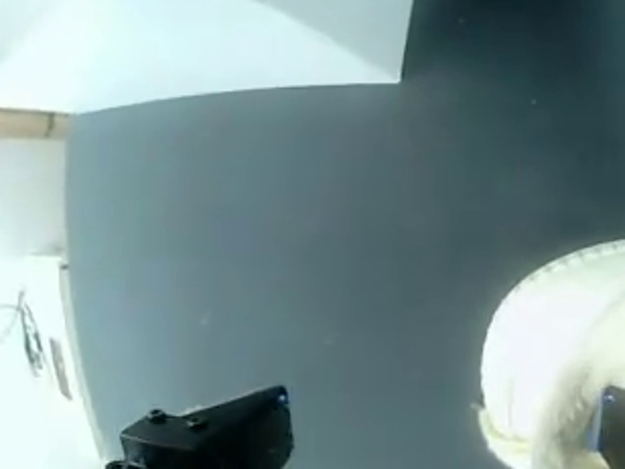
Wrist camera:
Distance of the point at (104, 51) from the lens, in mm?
Depth: 165 mm.
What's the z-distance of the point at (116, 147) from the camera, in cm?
The depth is 34.9 cm.
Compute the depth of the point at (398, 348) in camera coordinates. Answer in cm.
It's 20.1 cm away.
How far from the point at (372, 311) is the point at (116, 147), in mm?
approx 275 mm
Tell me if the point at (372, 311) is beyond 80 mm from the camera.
Yes
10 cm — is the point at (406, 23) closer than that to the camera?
No
